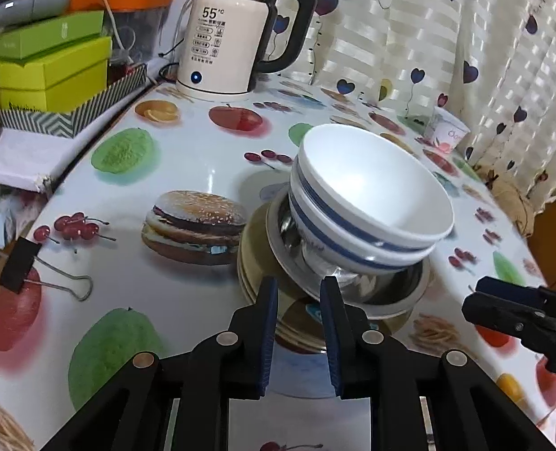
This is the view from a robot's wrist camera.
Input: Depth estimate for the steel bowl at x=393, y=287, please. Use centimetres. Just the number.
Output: 18.6
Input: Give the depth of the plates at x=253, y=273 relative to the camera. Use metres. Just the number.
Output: 0.184
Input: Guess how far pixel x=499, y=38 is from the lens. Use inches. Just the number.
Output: 15.9
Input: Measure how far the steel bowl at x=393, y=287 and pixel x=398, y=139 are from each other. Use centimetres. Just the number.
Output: 45.4
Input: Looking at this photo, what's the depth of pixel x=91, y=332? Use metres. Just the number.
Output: 0.149
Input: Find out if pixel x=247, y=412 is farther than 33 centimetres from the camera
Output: no
